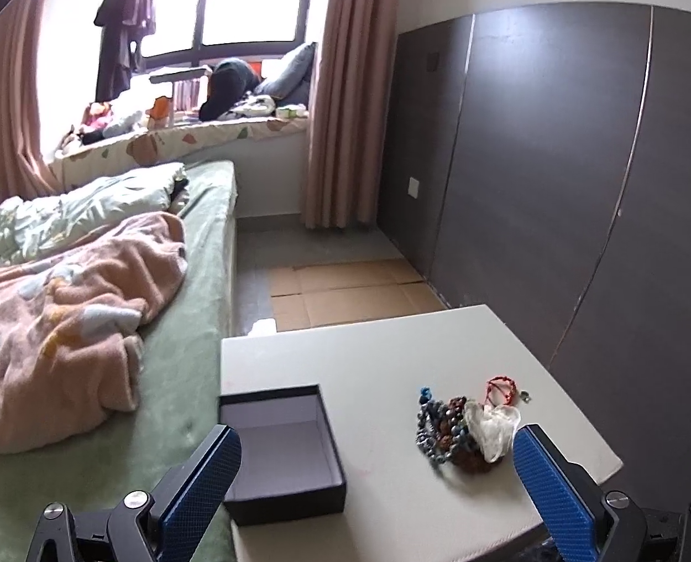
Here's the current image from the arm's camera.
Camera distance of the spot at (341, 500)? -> Roughly 0.244 m from the viewpoint.
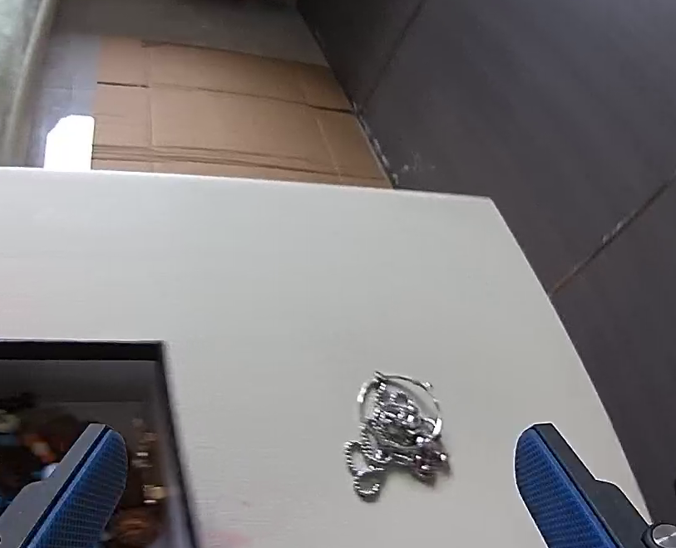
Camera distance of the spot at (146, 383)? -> Roughly 0.208 m from the viewpoint.
